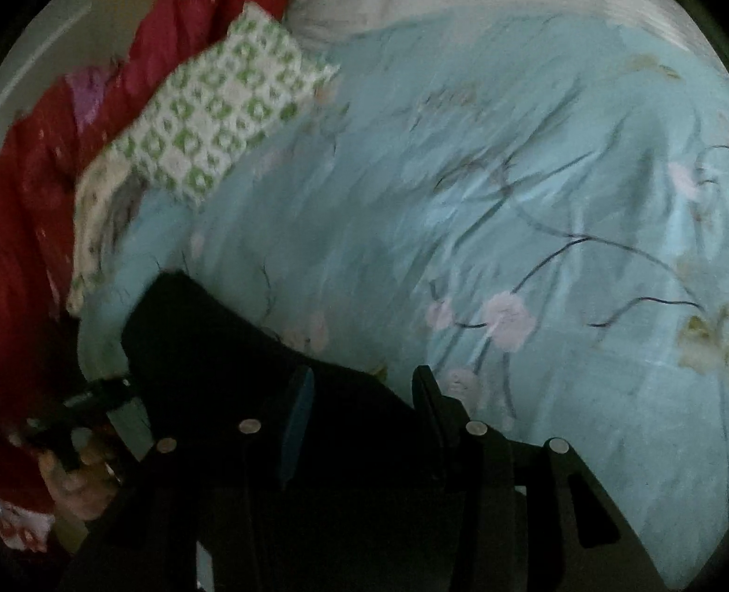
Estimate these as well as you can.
The distance between the camera and point [145, 325] comes out to 21.3 centimetres.
Looking at point [322, 111] and point [537, 421], the camera sits closer to point [537, 421].
Point [538, 270] lies at a distance from point [537, 421] of about 7.4 centimetres.
The front-to-back separation from point [441, 197] back to point [374, 142] is 6.2 centimetres.
The image puts point [538, 270] at a depth of 12.8 centimetres.
